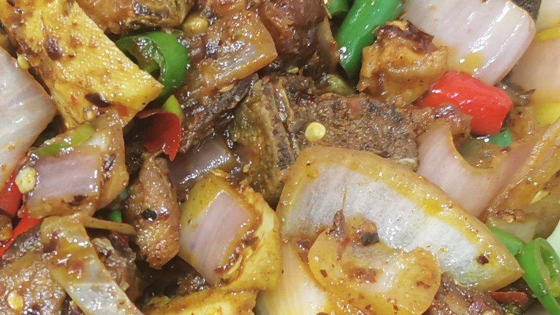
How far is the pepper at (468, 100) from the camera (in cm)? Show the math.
Edge pixels: (429, 89), (502, 125)
Real span ~ 1.9 cm
Apparent span = sqrt((502 - 429)**2 + (125 - 89)**2) = 81 px
Focal length ~ 1250 px
Depth = focal length * real span / apparent span = 1250 * 1.9 / 81 = 29.3 cm
